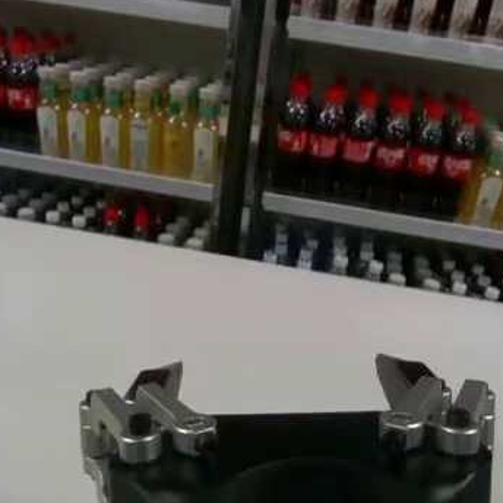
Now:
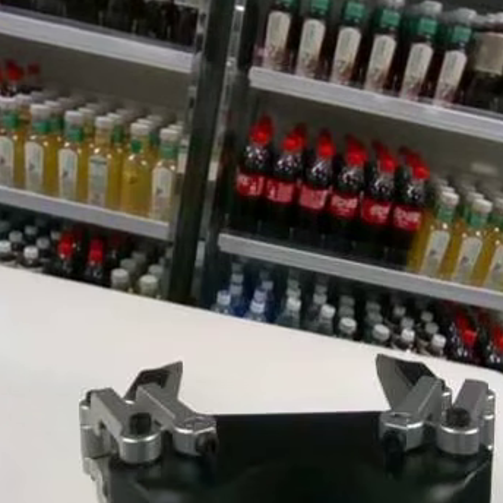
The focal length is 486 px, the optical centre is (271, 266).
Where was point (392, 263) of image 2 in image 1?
[442, 215]
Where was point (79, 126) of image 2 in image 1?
[118, 91]
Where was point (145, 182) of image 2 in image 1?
[187, 144]
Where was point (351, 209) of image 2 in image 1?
[398, 160]
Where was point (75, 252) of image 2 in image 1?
[121, 219]
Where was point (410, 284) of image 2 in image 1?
[460, 236]
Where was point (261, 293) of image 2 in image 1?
[306, 251]
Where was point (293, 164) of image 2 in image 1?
[335, 117]
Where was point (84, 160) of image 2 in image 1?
[125, 125]
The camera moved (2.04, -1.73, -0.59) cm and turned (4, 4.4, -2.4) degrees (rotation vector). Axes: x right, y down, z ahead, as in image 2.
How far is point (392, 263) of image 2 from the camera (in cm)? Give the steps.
Same point in image 1: (442, 215)
Lens distortion: small
With the camera's turn undone = (442, 215) rotated by (-4, -4.4, 2.4) degrees = (402, 256)
Parallax in x = 402 − 392 = 10 px
Pixels from centre = 402 − 271 = 131 px
Depth = (focal length × move right − pixels from centre × move ahead) / parallax = (486 × 2.04 − 131 × (-0.59)) / 10 = (991.44 − (-77.29)) / 10 = 1068.73 / 10 = 106.9 cm
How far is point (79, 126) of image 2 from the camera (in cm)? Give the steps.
Same point in image 1: (118, 91)
Lens distortion: small
With the camera's turn undone = (118, 91) rotated by (-4, -4.4, 2.4) degrees = (87, 117)
Parallax in y = 117 − 126 = -9 px, too small to triangulate
Depth ≈ 104.2 cm
